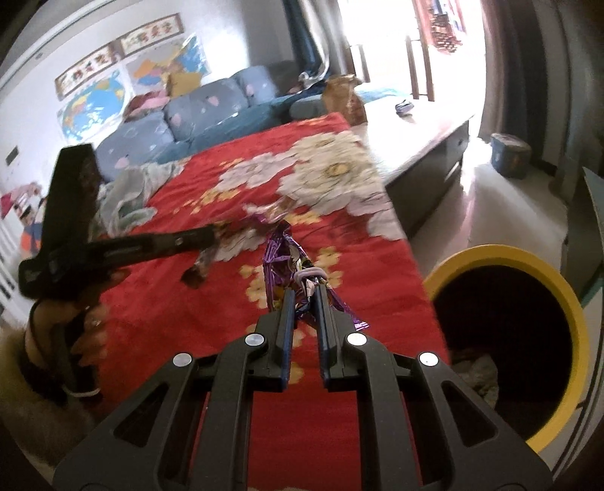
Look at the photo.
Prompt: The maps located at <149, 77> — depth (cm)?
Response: approximately 178 cm

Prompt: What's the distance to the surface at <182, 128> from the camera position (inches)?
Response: approximately 82 in

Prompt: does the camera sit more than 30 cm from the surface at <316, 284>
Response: no

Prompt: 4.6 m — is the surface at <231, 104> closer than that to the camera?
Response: yes

